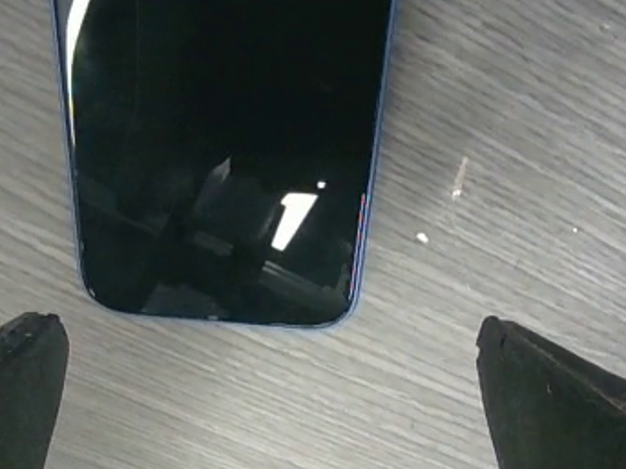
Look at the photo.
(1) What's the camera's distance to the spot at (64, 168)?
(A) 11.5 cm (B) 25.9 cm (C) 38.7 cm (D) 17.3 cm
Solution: (D)
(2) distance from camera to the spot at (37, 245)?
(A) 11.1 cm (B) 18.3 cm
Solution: (B)
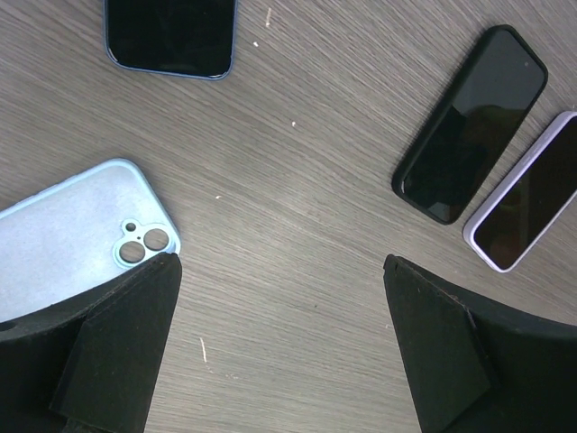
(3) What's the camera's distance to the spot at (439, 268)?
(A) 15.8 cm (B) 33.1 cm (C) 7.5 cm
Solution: (B)
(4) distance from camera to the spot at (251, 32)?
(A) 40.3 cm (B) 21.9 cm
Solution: (B)
